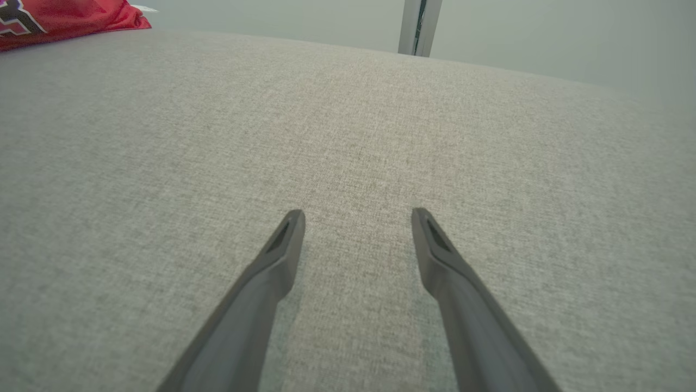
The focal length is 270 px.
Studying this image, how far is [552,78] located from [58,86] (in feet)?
1.534

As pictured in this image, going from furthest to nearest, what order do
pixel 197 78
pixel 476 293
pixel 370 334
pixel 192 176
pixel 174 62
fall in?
pixel 174 62
pixel 197 78
pixel 192 176
pixel 370 334
pixel 476 293

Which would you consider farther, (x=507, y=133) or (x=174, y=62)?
(x=174, y=62)

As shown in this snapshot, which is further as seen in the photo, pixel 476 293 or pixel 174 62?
pixel 174 62

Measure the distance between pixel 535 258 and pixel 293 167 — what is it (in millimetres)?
124

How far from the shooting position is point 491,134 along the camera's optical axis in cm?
17.7

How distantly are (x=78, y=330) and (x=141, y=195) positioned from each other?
63mm

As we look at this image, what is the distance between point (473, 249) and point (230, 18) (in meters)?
0.854

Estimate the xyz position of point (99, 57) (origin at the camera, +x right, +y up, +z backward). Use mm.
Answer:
(-251, 139, -260)

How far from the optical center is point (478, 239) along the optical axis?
0.121 m

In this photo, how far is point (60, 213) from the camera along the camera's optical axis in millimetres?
124

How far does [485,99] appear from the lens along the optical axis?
0.706 ft

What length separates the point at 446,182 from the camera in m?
0.144

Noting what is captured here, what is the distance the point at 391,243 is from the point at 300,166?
6.5cm

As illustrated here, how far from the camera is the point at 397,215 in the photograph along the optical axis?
12.8cm

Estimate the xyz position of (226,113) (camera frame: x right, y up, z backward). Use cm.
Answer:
(-8.2, 5.6, -18.1)

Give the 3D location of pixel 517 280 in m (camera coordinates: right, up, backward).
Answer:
(0.071, -0.035, -0.109)

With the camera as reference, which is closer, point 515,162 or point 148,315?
point 148,315

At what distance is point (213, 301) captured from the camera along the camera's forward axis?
100 mm

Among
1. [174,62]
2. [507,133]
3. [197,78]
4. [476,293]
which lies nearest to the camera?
[476,293]

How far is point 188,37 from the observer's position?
0.316 meters

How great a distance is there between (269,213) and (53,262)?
0.093 m

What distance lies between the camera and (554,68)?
58.9cm
